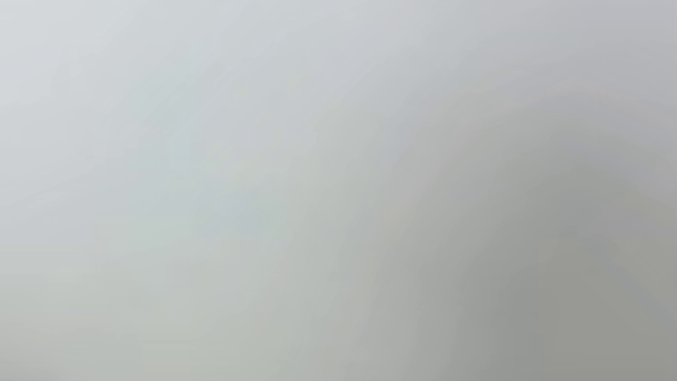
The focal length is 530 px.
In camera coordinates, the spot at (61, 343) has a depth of 51.8 cm.
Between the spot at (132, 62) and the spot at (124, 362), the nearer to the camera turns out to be the spot at (132, 62).
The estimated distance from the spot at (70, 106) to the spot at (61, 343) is 30.0 cm.
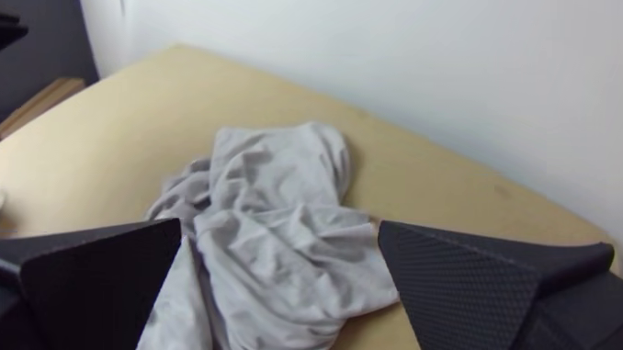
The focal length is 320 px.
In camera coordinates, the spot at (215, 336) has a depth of 26.4 cm.
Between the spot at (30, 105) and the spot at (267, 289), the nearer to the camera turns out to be the spot at (267, 289).
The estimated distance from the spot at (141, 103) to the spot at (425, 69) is 57.5 cm.
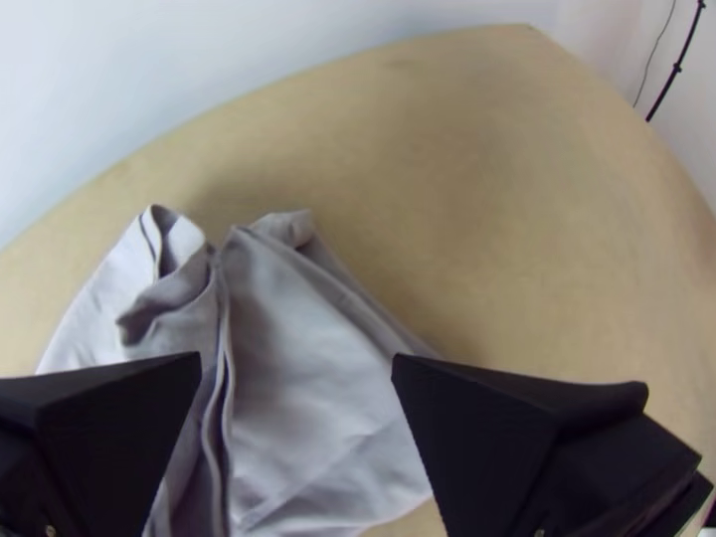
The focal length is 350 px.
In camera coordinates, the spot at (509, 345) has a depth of 20.0 cm.
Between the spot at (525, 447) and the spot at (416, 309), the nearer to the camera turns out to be the spot at (525, 447).
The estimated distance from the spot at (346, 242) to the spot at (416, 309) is 6.3 cm.
